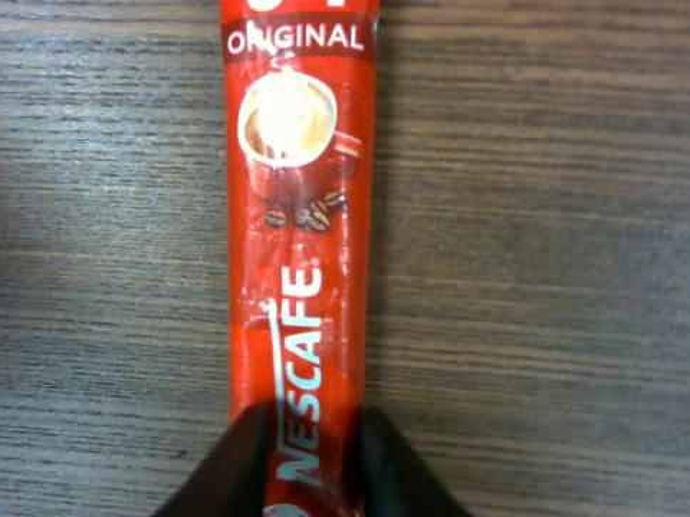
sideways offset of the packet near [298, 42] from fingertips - 0.3 cm to the left.
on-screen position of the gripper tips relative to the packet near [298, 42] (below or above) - Below.
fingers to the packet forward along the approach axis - 1.8 cm.
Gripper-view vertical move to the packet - Up.
